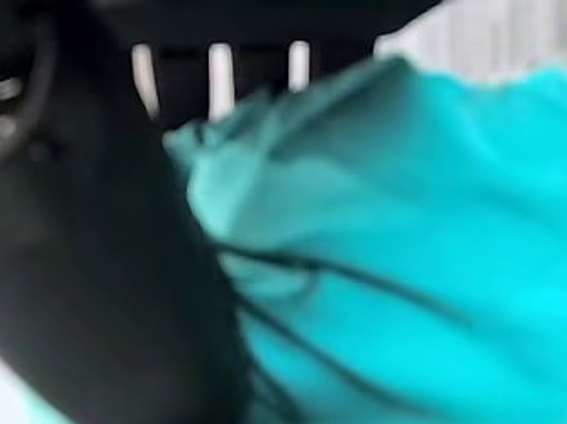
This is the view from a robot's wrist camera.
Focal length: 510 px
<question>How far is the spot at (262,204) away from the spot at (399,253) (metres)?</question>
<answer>The distance is about 0.032 metres.</answer>
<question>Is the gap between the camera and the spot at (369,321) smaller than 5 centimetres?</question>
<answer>no</answer>
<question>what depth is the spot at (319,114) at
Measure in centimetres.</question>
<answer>Roughly 11.8 centimetres from the viewpoint.</answer>
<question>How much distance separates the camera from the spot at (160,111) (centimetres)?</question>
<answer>12.4 centimetres or so.</answer>
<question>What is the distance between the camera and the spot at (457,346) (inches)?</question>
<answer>4.5 inches.</answer>
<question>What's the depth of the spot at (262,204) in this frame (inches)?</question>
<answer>The spot at (262,204) sits about 4.5 inches away.</answer>
